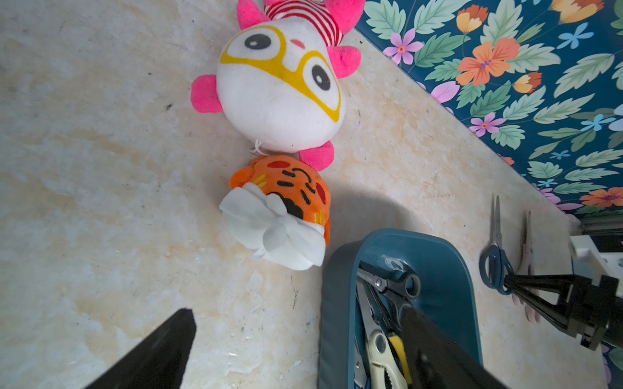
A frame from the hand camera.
- Splitting the image with a vertical line between the black scissors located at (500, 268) and the orange plush toy, is the orange plush toy in the right or left part?
= left
- If the photo were rotated 90 degrees clockwise, which would be further left: the black scissors or the orange plush toy?
= the black scissors
- If we keep only the pixel columns to the left of the orange plush toy's center, is the black scissors's center kept?
= no
- Someone ordered these by distance from the lens, farthest first: the orange plush toy, then the black scissors. Is that correct or wrong?
= wrong
- If this photo were flipped upside down, would the orange plush toy appear above the black scissors?
= no
